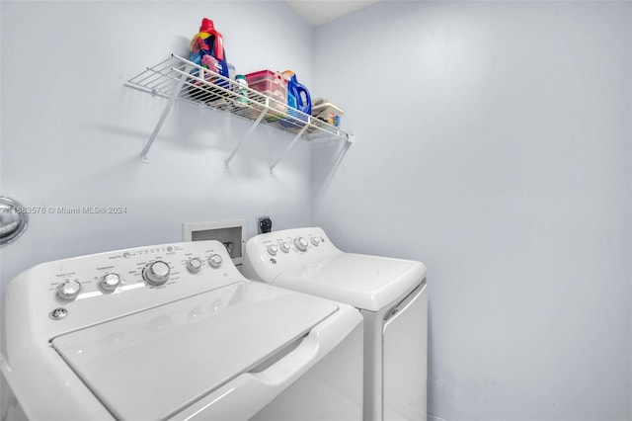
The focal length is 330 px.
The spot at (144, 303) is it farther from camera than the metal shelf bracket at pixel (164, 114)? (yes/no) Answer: No.
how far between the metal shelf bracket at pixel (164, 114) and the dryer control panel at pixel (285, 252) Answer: 73.0 cm.
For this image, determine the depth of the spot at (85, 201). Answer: 108.1 cm.
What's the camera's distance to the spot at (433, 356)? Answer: 166.1 cm.
